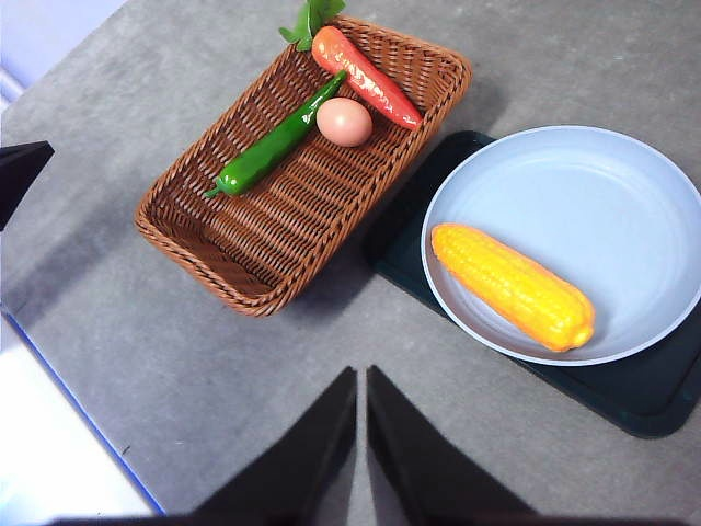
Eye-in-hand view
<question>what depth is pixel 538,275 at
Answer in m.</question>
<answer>The camera is 0.339 meters from pixel 538,275.</answer>
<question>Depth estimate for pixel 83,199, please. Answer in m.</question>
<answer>Approximately 0.575 meters.</answer>
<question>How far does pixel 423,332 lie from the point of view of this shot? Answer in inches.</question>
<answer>Roughly 15.4 inches.</answer>
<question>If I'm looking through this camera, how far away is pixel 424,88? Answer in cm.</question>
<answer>Roughly 47.1 centimeters.</answer>
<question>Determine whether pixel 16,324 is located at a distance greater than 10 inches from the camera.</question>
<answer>Yes</answer>
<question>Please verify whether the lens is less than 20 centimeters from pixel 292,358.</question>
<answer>No</answer>
